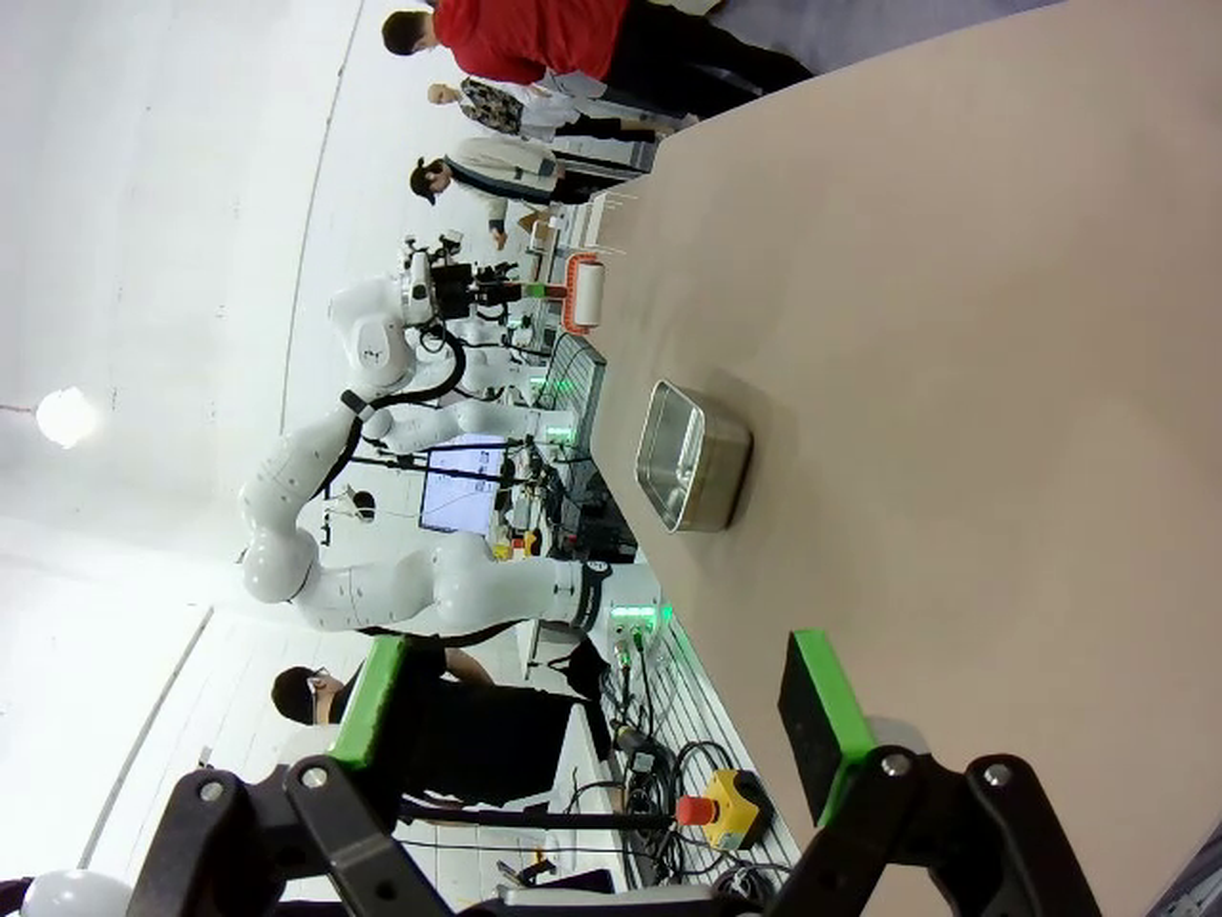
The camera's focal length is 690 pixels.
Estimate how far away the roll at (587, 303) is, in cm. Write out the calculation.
Real size ≈ 10.4 cm
Edges: (585, 325), (591, 263)
Apparent size = √((591 − 585)² + (325 − 263)²) = 62 px
Depth = focal length × real size / apparent size = 690 × 10.4 / 62 = 115.7 cm
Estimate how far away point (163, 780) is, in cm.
229.9
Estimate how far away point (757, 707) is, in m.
0.559
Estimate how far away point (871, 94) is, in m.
0.502
